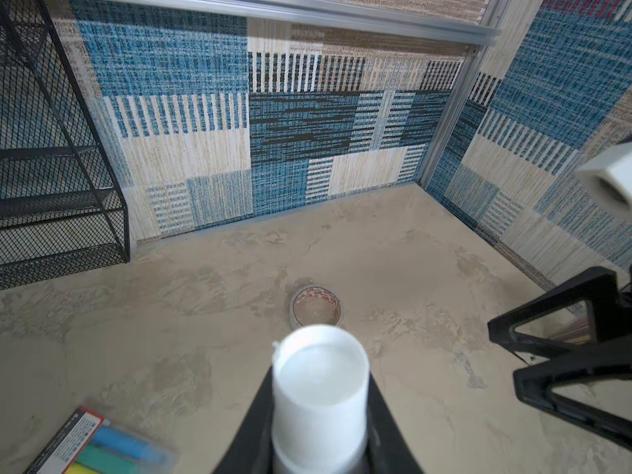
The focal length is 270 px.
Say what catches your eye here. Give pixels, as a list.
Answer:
- white glue tube [319,390]

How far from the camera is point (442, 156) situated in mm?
799

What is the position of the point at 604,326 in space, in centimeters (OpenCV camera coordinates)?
(18.5, 5.4, 16.9)

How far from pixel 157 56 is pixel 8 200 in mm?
298

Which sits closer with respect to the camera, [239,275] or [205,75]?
[205,75]

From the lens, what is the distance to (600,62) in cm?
47.0

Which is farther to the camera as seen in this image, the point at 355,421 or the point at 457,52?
the point at 457,52

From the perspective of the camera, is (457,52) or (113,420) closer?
(113,420)

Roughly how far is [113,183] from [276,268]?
297mm

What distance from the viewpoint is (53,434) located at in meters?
0.317

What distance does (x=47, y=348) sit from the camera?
0.376 m

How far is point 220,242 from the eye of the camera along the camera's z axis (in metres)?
0.551

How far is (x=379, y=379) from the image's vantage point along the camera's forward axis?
40.8cm

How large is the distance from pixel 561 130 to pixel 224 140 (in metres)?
0.691

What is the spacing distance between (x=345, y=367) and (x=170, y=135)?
1.661 feet

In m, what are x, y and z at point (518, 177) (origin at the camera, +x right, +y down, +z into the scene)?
(0.492, -0.136, 0.632)

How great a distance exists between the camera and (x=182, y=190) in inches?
20.67

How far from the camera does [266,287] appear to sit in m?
0.492
